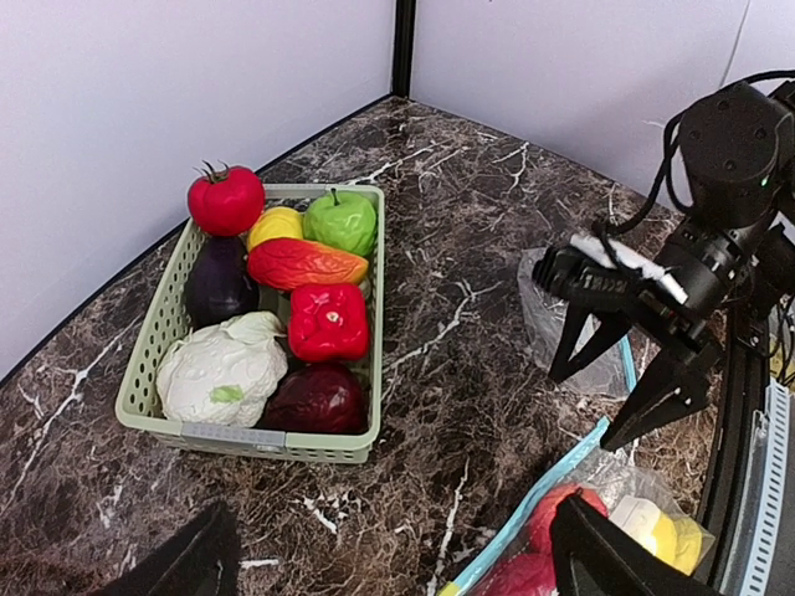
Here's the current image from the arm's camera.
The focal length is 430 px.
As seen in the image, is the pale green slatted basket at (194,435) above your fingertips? yes
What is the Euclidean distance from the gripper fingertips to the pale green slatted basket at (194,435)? 233 mm
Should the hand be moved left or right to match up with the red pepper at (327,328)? left
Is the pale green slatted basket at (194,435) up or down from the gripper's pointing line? down
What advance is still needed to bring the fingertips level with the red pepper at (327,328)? 242 mm
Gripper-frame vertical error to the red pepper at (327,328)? down by 74 mm
